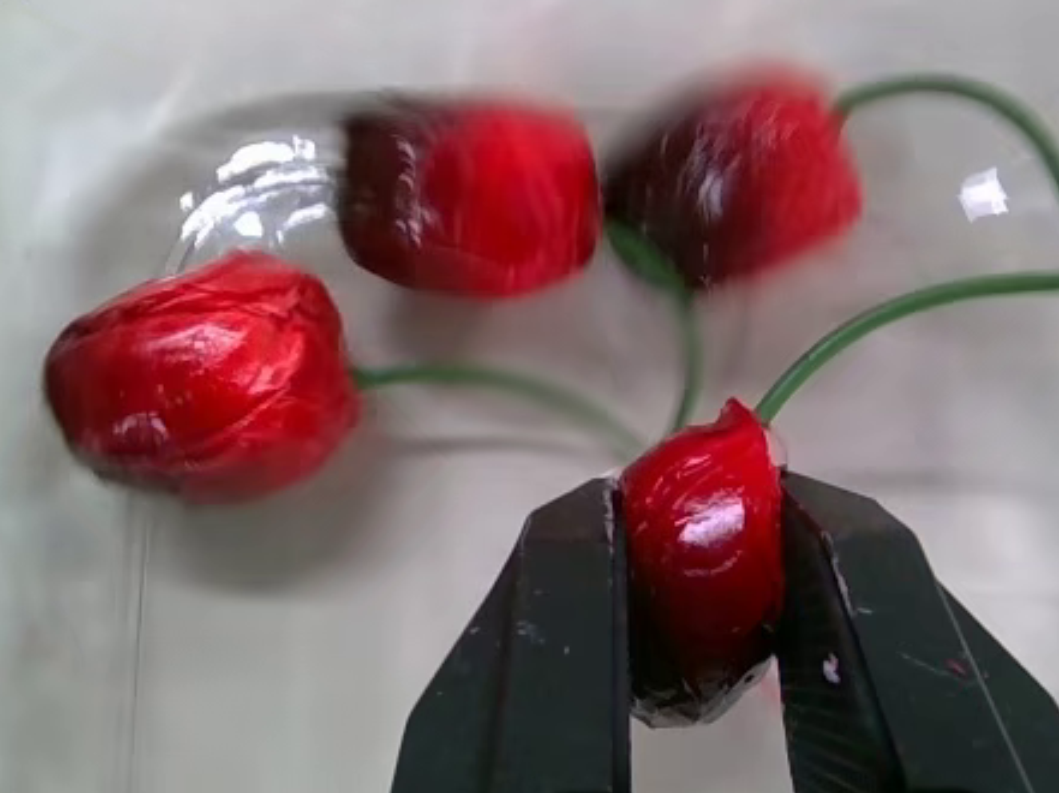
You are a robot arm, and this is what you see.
1. Tell me the width of the red cherry seen at (205, 390) in the real world. In meters, please.
0.032 m
2. Depth of the red cherry seen at (205, 390) from the viewer? In meters, please.
0.105 m
